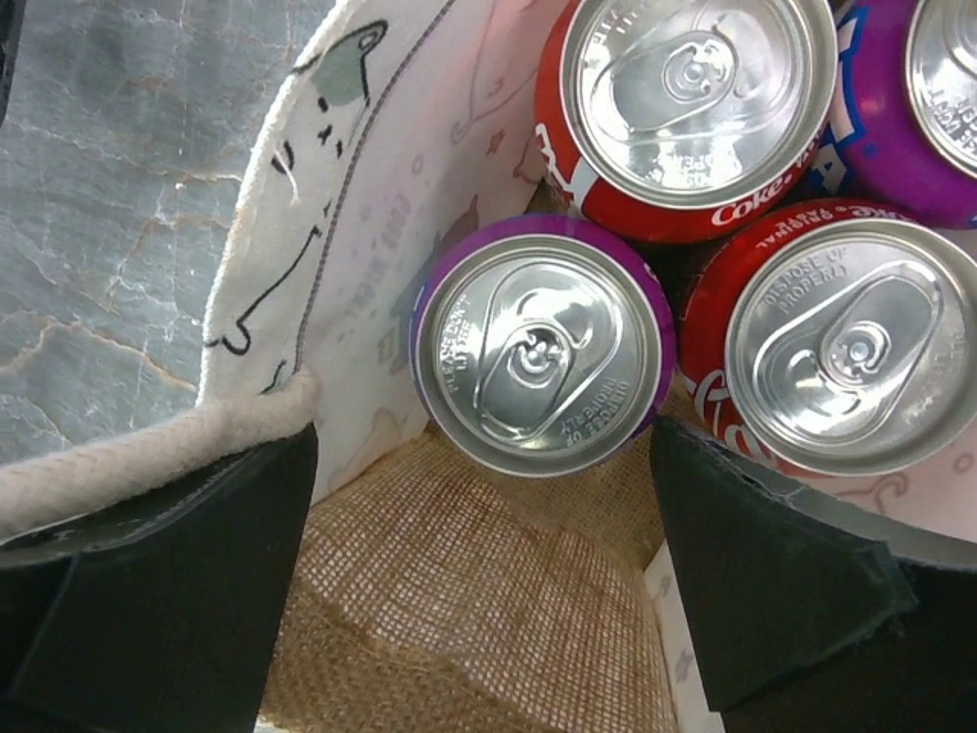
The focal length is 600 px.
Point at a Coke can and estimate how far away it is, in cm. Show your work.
Pixel: (683, 110)
Edges: (538, 121), (823, 121)
Apparent size = 823 - 538 = 285 px
Physical size ~ 5.7 cm
Depth = focal length * physical size / apparent size = 600 * 5.7 / 285 = 12.0 cm
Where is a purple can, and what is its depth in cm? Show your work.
Pixel: (544, 329)
Edges: (438, 424), (644, 264)
Apparent size = sqrt((644 - 438)**2 + (424 - 264)**2) = 261 px
Physical size ~ 5.8 cm
Depth = focal length * physical size / apparent size = 600 * 5.8 / 261 = 13.3 cm
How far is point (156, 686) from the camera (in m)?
0.078
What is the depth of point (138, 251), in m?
0.261
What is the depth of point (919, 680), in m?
0.061
